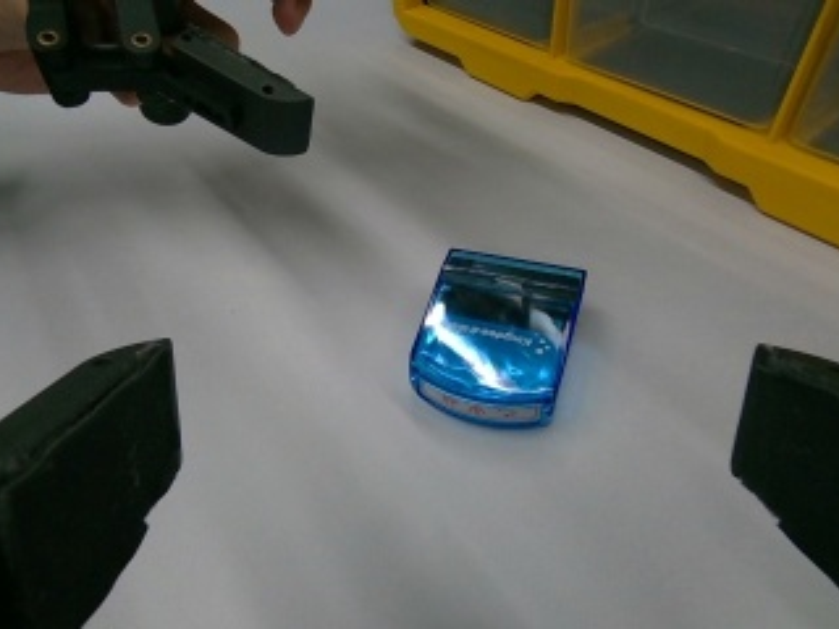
The organizer near <793, 90> is placed, relative to the small blue box near <494, 342>, to the right in this shot.
In image terms, the vertical direction the small blue box near <494, 342> must move to reach the organizer near <793, 90> is up.
